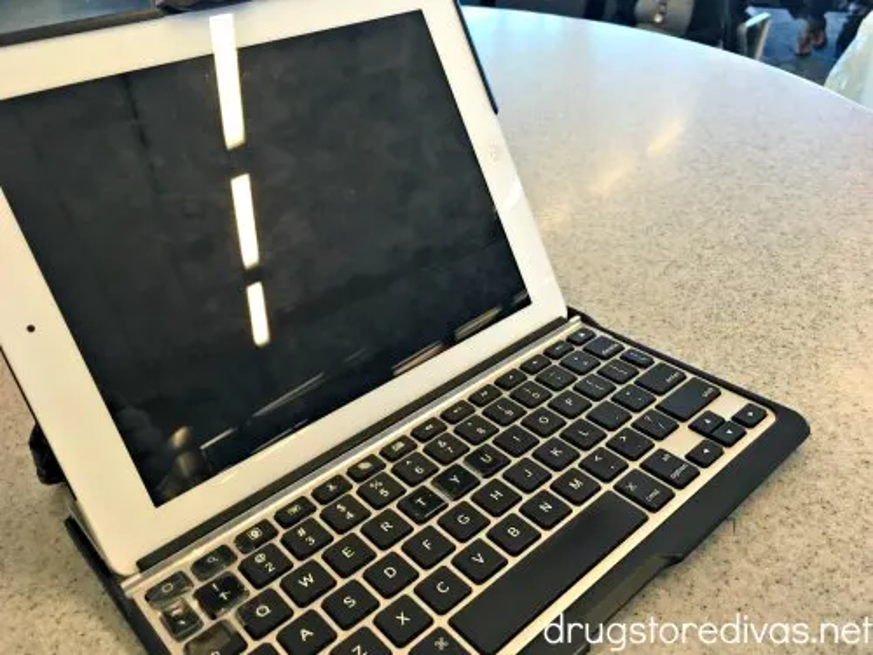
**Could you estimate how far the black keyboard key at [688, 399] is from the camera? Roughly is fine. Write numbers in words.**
Fifty-five centimetres

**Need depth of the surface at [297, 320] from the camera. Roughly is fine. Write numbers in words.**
Fifty-four centimetres

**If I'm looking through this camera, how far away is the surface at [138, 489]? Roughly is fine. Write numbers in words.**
Forty-eight centimetres

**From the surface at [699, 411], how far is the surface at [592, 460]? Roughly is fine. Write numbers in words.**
Six centimetres

